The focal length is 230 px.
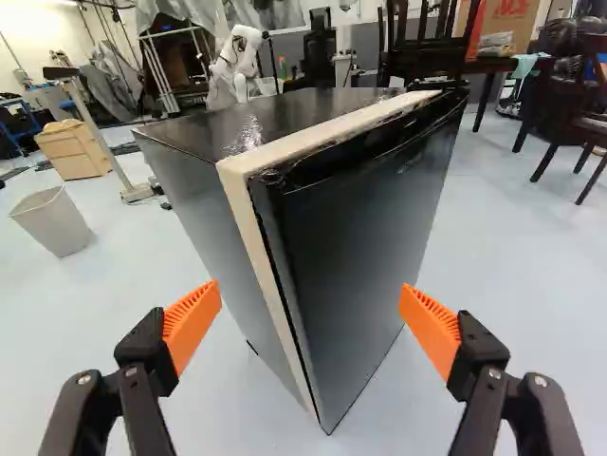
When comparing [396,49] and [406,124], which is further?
[396,49]

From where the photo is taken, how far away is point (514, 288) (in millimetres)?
953

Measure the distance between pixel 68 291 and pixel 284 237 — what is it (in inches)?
64.06

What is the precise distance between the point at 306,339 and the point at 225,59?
249.2 centimetres

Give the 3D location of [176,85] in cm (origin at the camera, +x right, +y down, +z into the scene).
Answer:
(-266.0, -299.2, 434.7)

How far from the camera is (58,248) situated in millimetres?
1366

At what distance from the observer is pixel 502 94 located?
3348mm

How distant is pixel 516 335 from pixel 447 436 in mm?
455

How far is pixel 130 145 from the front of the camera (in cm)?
361.8

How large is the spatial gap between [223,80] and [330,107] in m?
2.494

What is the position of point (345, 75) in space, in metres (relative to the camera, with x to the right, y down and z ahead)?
(0.246, -1.228, 1.693)

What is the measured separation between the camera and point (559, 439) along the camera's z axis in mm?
76

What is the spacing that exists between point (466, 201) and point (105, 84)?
7.224m

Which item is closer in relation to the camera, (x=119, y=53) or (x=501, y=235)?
(x=501, y=235)

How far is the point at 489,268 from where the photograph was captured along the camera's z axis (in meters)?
1.048

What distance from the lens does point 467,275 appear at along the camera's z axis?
3.364 ft

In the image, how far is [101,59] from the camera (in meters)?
4.808

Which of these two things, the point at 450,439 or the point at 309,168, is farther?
the point at 450,439

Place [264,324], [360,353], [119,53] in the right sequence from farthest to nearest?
[119,53] → [360,353] → [264,324]

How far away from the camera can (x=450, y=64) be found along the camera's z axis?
5.500ft

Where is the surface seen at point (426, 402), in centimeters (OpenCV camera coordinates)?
(33.5, 48.4, 66.3)

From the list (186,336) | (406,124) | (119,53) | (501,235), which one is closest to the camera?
(186,336)

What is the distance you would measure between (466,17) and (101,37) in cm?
717.8
